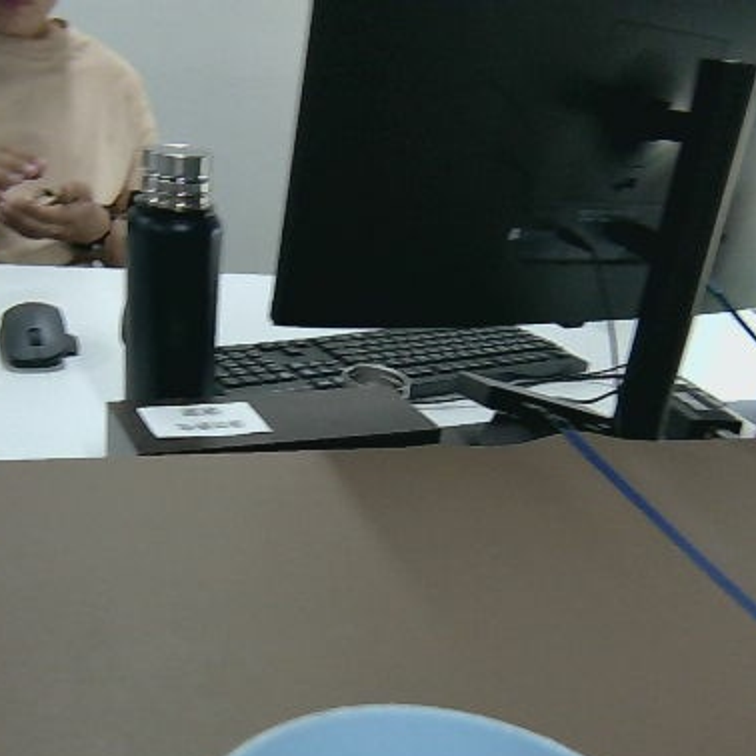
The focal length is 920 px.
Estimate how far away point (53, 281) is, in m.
1.173
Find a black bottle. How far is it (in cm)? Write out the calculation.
Location: (173, 225)
Edge pixels: (165, 398), (177, 146)
Apparent size = sqrt((177 - 165)**2 + (398 - 146)**2) = 252 px
Physical size ~ 16.5 cm
Distance from the camera = focal length * physical size / apparent size = 920 * 16.5 / 252 = 60.2 cm
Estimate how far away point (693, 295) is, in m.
0.674
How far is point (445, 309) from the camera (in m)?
0.704
